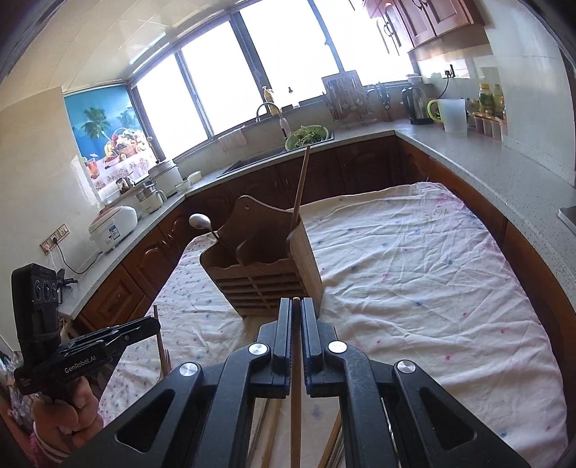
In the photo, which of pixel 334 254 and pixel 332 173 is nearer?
pixel 334 254

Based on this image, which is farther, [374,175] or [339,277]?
[374,175]

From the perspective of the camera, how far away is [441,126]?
2.845ft

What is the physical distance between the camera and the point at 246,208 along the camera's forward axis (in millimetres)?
320

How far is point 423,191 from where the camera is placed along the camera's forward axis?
18.87 inches

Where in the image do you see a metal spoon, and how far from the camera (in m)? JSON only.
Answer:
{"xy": [202, 221], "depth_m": 0.339}

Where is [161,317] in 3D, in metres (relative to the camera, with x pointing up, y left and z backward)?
(-0.193, 0.304, -0.449)

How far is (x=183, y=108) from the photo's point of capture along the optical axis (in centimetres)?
183.5

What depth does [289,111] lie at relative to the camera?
157.0 cm

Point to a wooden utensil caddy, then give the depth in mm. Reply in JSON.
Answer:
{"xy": [262, 272], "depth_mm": 290}

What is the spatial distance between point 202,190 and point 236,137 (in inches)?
23.84

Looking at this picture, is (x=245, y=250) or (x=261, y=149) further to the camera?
(x=261, y=149)

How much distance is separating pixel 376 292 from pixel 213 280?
0.25m

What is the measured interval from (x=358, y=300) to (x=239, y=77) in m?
2.08

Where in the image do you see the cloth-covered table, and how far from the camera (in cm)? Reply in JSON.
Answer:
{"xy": [416, 288], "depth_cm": 28.9}

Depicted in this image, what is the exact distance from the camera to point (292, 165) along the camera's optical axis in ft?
4.15

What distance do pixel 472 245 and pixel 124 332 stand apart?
498 millimetres

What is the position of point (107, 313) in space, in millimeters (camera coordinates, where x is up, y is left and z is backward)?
(-363, 872, -769)

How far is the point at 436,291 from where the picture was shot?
267mm

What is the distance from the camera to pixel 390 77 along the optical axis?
4.513 ft
